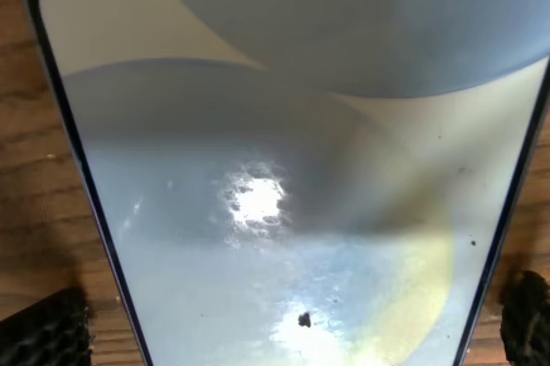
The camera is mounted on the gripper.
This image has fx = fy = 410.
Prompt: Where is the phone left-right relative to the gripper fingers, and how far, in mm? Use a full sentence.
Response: Seen from the wrist camera, the phone is offset from the fingertips by 4 millimetres right.

